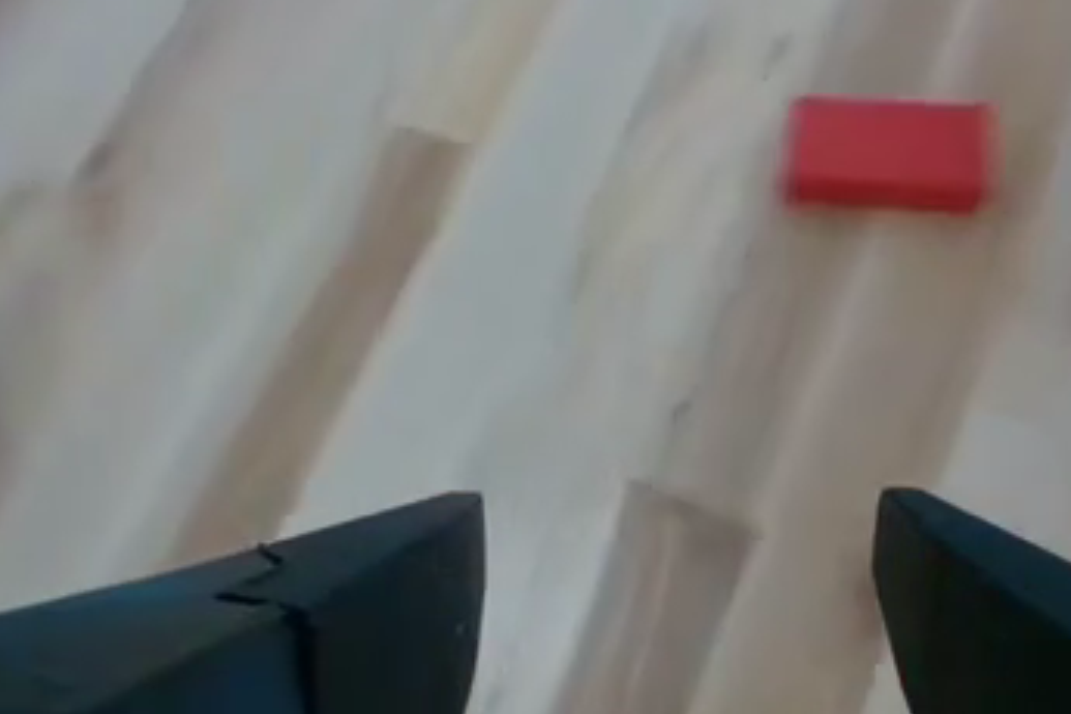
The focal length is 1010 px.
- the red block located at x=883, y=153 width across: 3 cm
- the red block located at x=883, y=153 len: 6 cm
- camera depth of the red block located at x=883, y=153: 31 cm
